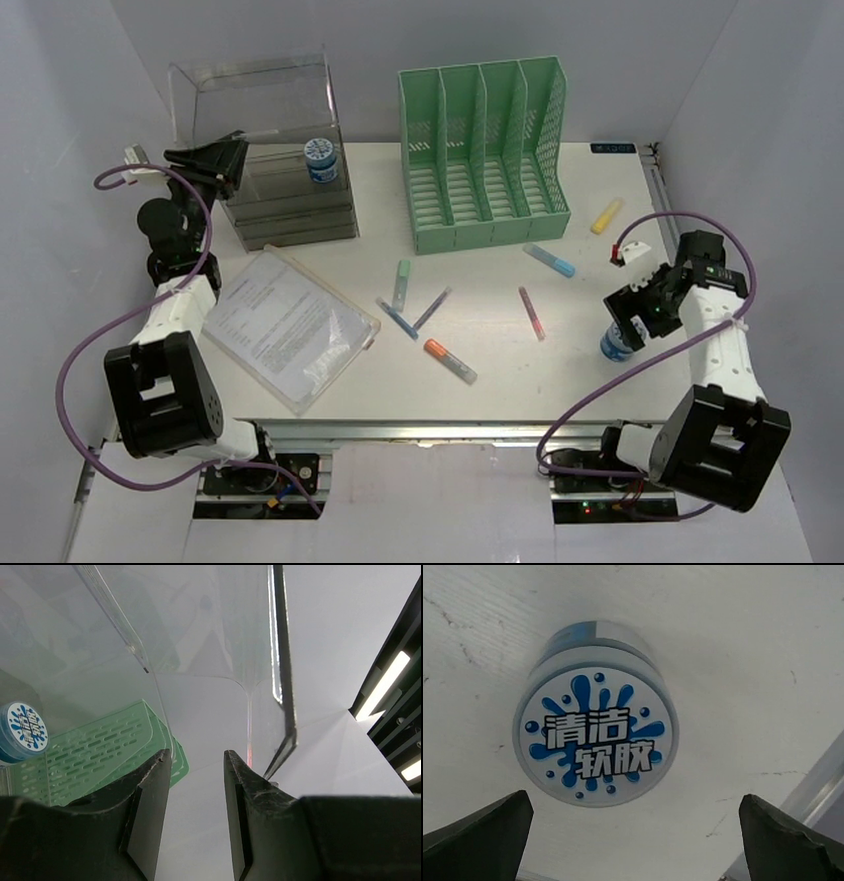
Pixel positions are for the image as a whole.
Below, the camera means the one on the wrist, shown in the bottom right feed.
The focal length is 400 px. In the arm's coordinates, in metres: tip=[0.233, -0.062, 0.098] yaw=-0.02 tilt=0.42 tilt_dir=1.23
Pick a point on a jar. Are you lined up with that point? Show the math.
Jar: pixel (595, 716)
Going straight down, the gripper lands at: (630, 781)
Gap right in the image ≈ -0.013 m
Gap up in the image ≈ 0.029 m
Image right, in the arm's axes = (cos(yaw), sin(yaw)) = (cos(-0.02), sin(-0.02)) = (1.000, -0.020)
Image up, in the arm's axes = (-sin(yaw), cos(yaw)) = (0.020, 1.000)
Move = gap right · image right + gap up · image up = -0.013 · (1.000, -0.020) + 0.029 · (0.020, 1.000) = (-0.012, 0.029) m
New position = tip + move = (0.233, -0.062) + (-0.012, 0.029) = (0.221, -0.033) m
Length of the move = √((-0.012)² + 0.029²) = 0.031 m
Lined up (within 0.02 m)? 0.031 ≥ 0.02, so no
